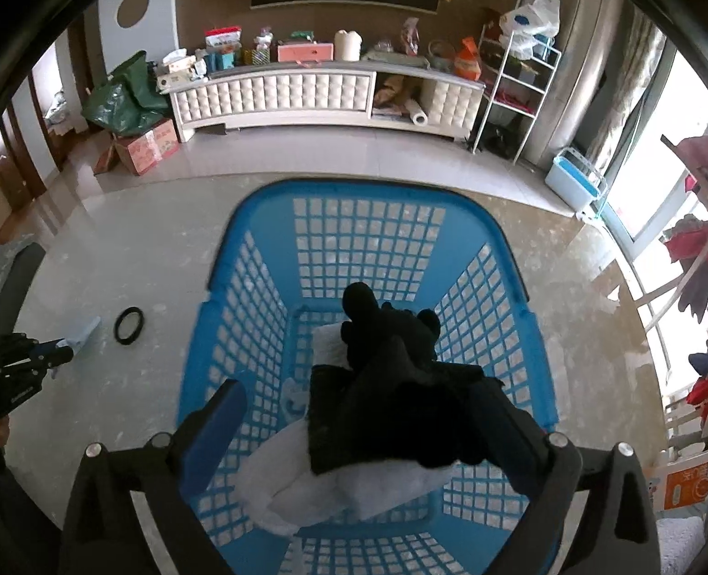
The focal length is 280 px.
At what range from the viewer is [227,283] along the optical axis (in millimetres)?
129

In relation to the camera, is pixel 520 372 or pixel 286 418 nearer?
pixel 520 372

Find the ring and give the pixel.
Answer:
(129, 326)

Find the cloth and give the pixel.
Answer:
(83, 331)

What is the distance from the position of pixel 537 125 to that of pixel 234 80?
162.7 cm

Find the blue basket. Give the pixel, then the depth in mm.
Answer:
(358, 192), 169 mm

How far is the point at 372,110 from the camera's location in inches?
49.31

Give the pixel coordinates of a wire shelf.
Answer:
(517, 83)

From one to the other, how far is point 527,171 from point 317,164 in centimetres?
120.6

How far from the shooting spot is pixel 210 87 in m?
0.99

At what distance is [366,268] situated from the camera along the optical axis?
23.5cm

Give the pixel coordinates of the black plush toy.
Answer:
[394,351]

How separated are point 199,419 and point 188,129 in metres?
1.70

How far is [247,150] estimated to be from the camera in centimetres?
115.4

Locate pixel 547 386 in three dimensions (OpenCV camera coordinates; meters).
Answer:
(0.094, 0.047, 0.105)

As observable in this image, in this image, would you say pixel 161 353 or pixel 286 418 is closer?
pixel 286 418

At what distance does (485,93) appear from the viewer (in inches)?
41.67

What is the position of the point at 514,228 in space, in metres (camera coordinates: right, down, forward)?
(0.240, -0.092, 0.361)

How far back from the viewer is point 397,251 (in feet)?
0.73

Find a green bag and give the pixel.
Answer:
(126, 96)

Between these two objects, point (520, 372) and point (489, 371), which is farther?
point (489, 371)

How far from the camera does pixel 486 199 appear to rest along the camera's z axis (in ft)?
1.28

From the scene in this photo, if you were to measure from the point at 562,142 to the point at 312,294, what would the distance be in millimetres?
1751
